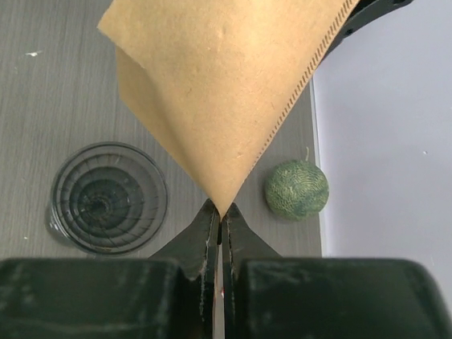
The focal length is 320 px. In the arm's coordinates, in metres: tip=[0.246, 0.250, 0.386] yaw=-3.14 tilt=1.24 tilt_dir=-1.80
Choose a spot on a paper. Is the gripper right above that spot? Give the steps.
Paper: pixel (218, 55)
Spot straight below the gripper: (111, 236)
Offset right in the picture ≈ -0.031 m (measured parallel to the ground, though from here the point appears right of the landing spot)
Offset up in the picture ≈ 0.044 m
Picture right, in the arm's axes = (cos(yaw), sin(yaw)) = (cos(-3.14), sin(-3.14)) = (-1.000, -0.002)
Picture up, in the arm's axes = (-sin(yaw), cos(yaw)) = (0.002, -1.000)
Move = offset right * picture right + offset up * picture up = -0.031 * (-1.000, -0.002) + 0.044 * (0.002, -1.000) = (0.031, -0.044) m
Goal = tip + move = (0.246, 0.250) + (0.031, -0.044) = (0.277, 0.206) m
Length of the move = sqrt(0.031^2 + (-0.044)^2) = 0.054 m
Lined up (within 0.02 m)? 0.054 >= 0.02, so no
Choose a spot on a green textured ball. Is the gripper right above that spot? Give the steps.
Green textured ball: pixel (297, 185)
Spot straight below the gripper: (111, 236)
Offset right in the picture ≈ 0.329 m
Offset up in the picture ≈ 0.112 m
Picture right, in the arm's axes = (cos(yaw), sin(yaw)) = (cos(-3.14), sin(-3.14)) = (-1.000, -0.002)
Picture up, in the arm's axes = (-sin(yaw), cos(yaw)) = (0.002, -1.000)
Move = offset right * picture right + offset up * picture up = 0.329 * (-1.000, -0.002) + 0.112 * (0.002, -1.000) = (-0.329, -0.113) m
Goal = tip + move = (0.246, 0.250) + (-0.329, -0.113) = (-0.083, 0.137) m
Length of the move = sqrt((-0.329)^2 + (-0.113)^2) = 0.348 m
Lined up (within 0.02 m)? 0.348 >= 0.02, so no
